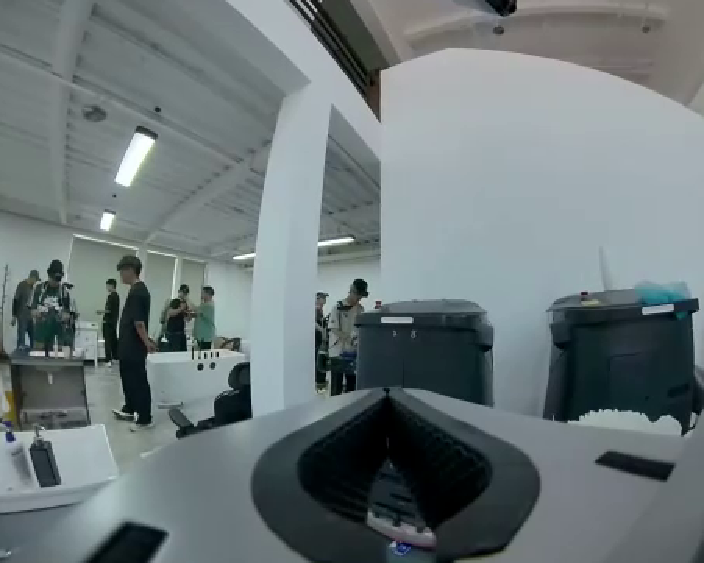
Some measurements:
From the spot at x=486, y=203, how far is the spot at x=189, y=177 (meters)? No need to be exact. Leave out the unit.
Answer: 3.4
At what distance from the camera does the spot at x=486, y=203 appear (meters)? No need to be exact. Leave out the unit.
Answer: 1.5
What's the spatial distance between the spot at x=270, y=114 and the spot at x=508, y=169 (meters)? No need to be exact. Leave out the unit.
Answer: 2.0
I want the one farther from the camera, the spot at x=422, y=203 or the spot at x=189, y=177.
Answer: spot at x=189, y=177
